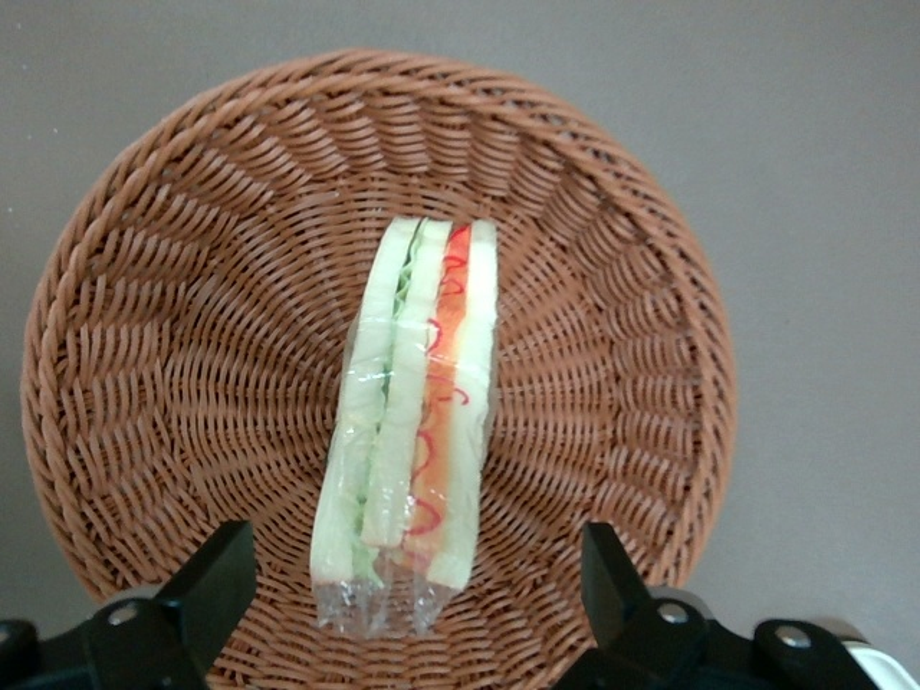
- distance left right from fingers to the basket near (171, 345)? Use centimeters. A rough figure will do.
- Left: 13 cm
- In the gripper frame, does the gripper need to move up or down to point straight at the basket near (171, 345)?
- Up
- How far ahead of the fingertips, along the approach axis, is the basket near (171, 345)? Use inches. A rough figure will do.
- 4 in
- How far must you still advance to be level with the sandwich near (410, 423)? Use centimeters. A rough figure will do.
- 2 cm
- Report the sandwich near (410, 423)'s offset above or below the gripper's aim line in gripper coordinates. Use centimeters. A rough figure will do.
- Up: 3 cm
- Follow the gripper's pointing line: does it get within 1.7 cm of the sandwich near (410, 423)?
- No
